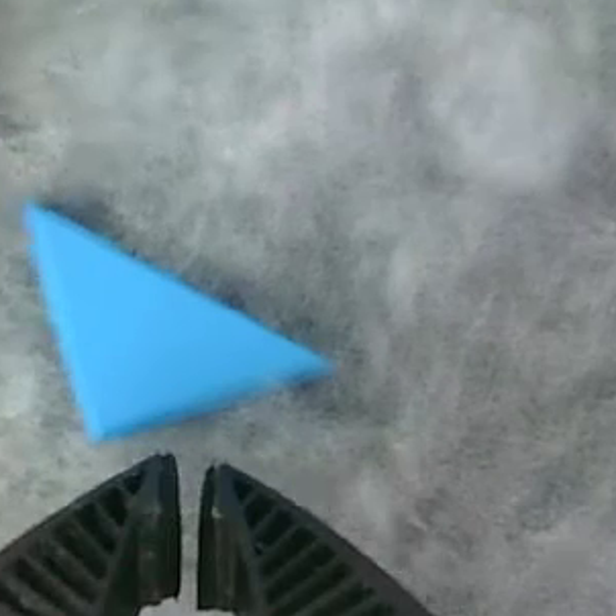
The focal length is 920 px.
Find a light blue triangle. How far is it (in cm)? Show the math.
Pixel: (151, 345)
Opposite edges: (94, 440), (181, 280)
Size in the image = sqrt((181 - 94)**2 + (440 - 280)**2) = 182 px
Actual size ~ 2.4 cm
Distance = focal length * actual size / size in the image = 920 * 2.4 / 182 = 12.1 cm
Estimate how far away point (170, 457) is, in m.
0.128
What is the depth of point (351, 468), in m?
0.135
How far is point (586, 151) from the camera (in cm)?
13.1
